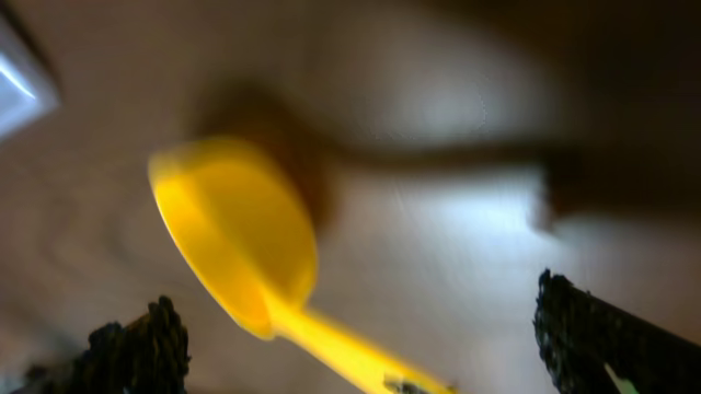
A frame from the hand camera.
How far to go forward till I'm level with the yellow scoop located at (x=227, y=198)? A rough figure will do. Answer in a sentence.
Projected onto the approach axis, the distance from the fingertips to the yellow scoop located at (x=227, y=198) comes to 4 cm.
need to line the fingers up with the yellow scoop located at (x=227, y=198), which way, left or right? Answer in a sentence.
From the hand's current position, the yellow scoop located at (x=227, y=198) is to the left.
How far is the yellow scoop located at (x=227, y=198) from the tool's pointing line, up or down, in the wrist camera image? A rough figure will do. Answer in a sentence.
In the tool frame, the up-or-down offset from the tool line to the yellow scoop located at (x=227, y=198) is 2 cm up.
